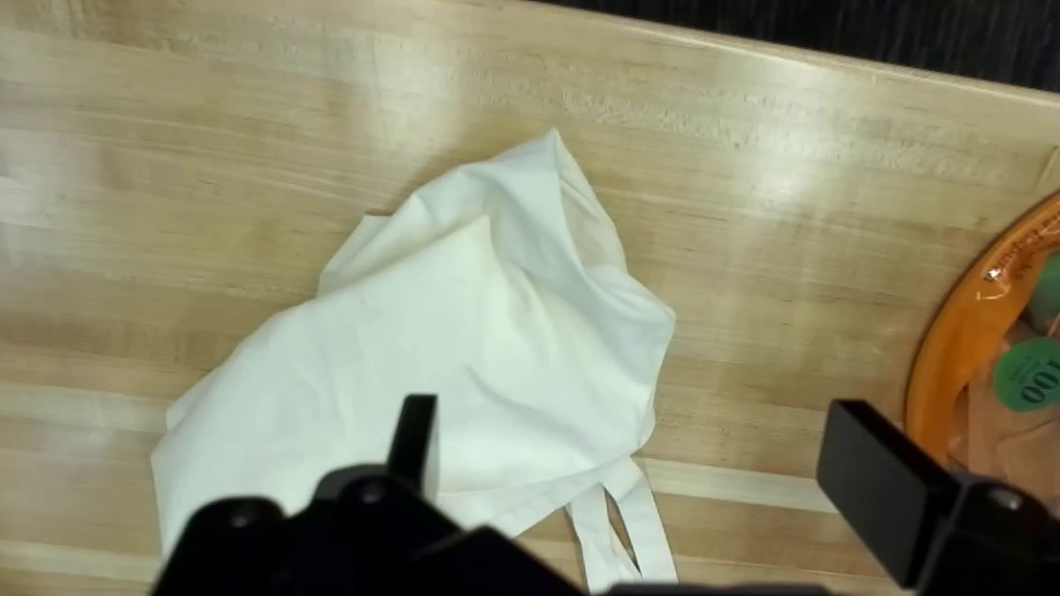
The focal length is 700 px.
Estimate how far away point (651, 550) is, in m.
0.498
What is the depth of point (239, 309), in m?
0.422
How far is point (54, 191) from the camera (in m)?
0.391
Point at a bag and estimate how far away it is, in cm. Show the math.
Location: (466, 355)
Opposite edges: (223, 362), (664, 359)
Apparent size = √((664 - 223)² + (362 - 359)²) = 441 px
Physical size ≈ 22.7 cm
Depth = focal length · physical size / apparent size = 700 · 22.7 / 441 = 36.0 cm
